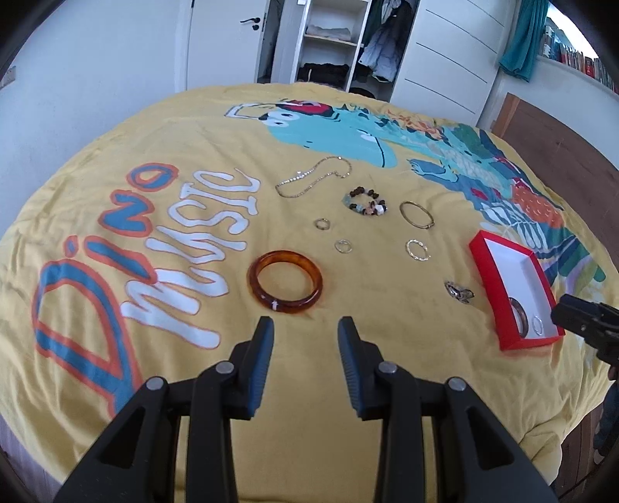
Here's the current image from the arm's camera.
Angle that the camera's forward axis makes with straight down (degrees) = 45
